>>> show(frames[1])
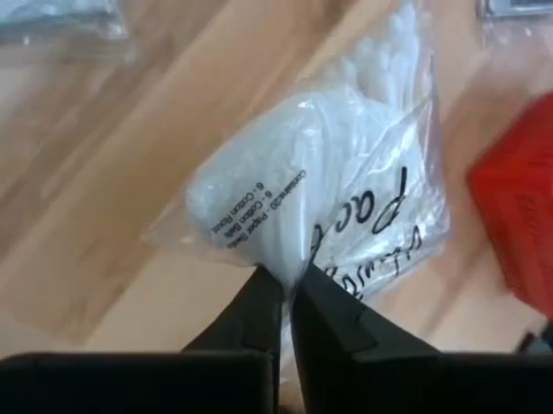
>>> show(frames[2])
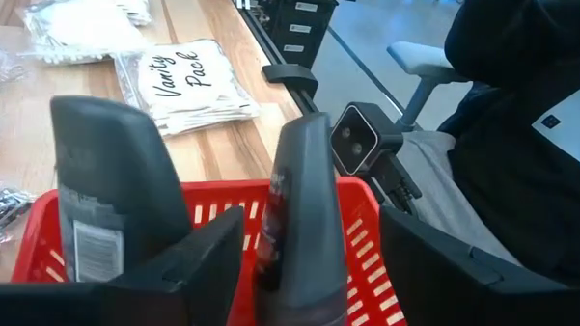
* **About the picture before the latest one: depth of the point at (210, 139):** 157 mm.
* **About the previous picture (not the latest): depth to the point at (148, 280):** 155 mm.
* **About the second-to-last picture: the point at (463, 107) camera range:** 232 mm.
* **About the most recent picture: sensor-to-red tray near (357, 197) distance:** 172 mm.
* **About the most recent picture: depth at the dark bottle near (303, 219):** 95 mm.
